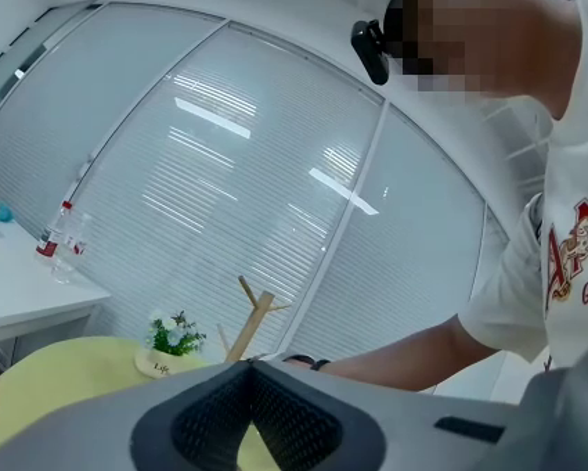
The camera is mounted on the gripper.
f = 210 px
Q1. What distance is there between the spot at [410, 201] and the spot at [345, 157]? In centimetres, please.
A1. about 43.2 cm

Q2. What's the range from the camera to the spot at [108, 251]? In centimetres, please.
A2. about 61.0 cm

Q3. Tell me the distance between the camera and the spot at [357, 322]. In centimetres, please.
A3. about 90.0 cm

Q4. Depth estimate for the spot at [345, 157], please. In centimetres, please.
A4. about 103.1 cm

